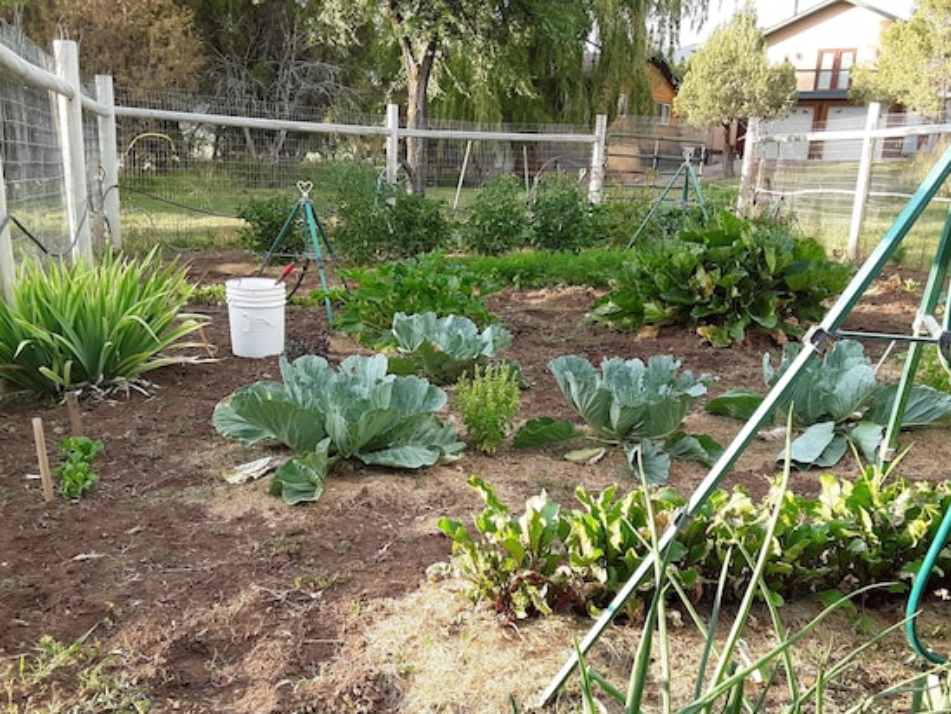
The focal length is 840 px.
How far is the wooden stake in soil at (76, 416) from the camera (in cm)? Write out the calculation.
Edge pixels: (71, 392), (78, 436)
Actual size ≈ 18.5 cm
Size in pixels = sqrt((78 - 71)^2 + (436 - 392)^2) = 45 px
Depth = focal length * actual size / size in pixels = 840 * 18.5 / 45 = 345.3 cm
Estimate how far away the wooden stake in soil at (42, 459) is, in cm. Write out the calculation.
Edge pixels: (36, 416), (50, 501)
Actual size ≈ 29.8 cm
Size in pixels = sqrt((50 - 36)^2 + (501 - 416)^2) = 86 px
Depth = focal length * actual size / size in pixels = 840 * 29.8 / 86 = 291.1 cm
